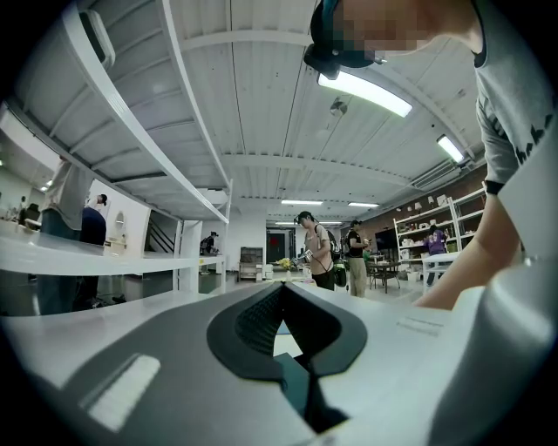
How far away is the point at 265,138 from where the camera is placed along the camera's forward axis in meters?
1.879

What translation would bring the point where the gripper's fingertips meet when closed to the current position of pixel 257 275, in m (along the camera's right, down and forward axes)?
(-0.732, 1.781, 3.997)

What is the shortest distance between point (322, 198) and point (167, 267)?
416.2 centimetres

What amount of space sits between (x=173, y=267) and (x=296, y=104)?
79.16 inches

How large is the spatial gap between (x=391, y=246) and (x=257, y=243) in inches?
187.25

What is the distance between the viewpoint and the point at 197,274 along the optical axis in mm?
1414

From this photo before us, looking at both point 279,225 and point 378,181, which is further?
point 279,225

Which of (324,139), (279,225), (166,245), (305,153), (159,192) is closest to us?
(159,192)

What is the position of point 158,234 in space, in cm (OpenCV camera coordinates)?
(-395.9, 47.8, 338.3)

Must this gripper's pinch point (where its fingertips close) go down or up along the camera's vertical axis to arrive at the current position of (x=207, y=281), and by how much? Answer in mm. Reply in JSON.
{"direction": "down", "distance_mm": 1474}

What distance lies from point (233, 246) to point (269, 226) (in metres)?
1.566

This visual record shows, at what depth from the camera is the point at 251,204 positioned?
13.071ft

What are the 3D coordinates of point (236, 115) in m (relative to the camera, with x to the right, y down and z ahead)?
(-0.578, -1.417, 1.451)

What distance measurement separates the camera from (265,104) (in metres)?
1.326

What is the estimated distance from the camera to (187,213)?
1.097m

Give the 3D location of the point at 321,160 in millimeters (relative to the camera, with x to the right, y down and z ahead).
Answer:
(812, -1164, 2376)

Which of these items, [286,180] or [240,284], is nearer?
[286,180]

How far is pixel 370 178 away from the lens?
2.496m

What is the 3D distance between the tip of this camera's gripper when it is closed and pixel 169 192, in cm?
89.2

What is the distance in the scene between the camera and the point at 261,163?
2.233 metres

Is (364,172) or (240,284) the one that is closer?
(364,172)

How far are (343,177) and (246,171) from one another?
2.264 m

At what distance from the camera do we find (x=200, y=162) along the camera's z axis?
3.278ft

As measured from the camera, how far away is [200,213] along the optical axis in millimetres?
1072

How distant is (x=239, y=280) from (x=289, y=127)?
4257 mm

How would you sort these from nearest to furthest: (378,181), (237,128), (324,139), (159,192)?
1. (159,192)
2. (237,128)
3. (324,139)
4. (378,181)

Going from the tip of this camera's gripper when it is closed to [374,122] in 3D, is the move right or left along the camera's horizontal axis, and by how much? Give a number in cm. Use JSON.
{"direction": "right", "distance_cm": 140.2}
